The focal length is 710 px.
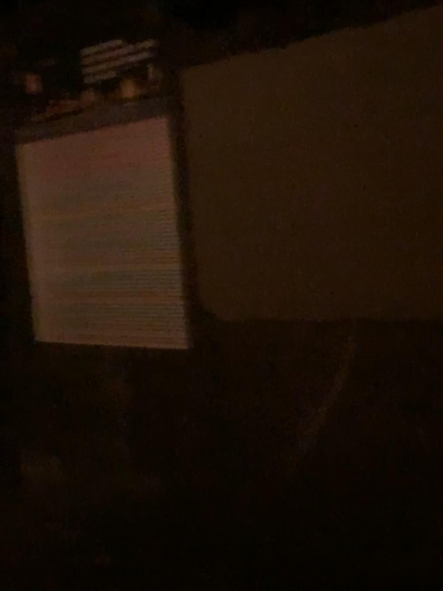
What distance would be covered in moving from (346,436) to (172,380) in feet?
2.38

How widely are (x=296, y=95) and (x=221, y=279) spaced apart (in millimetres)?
712

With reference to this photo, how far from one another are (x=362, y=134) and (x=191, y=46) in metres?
0.74

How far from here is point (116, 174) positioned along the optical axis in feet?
9.15

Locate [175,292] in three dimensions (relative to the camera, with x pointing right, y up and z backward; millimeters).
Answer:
(-178, 12, -2724)

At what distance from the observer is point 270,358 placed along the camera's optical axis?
8.30ft

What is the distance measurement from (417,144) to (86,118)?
136cm

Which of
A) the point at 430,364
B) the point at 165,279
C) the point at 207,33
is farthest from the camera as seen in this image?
the point at 165,279

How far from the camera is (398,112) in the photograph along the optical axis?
215cm

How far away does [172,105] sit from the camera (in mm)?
2601

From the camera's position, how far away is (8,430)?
11.1ft

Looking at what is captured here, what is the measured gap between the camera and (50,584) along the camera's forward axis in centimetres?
280

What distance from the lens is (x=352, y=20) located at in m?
2.19

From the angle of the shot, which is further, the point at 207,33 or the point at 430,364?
the point at 207,33

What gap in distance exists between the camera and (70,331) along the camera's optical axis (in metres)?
3.05

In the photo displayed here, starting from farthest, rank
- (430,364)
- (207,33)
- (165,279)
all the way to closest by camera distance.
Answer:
(165,279) > (207,33) > (430,364)

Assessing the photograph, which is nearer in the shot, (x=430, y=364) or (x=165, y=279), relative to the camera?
(x=430, y=364)

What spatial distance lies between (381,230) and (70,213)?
1352 millimetres

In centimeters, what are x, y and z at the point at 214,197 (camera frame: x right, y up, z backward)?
(-2, 36, -256)

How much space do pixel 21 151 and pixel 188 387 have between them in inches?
50.6

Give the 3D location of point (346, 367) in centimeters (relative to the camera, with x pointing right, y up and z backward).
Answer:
(41, -24, -238)

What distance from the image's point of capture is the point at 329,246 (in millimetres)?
2347
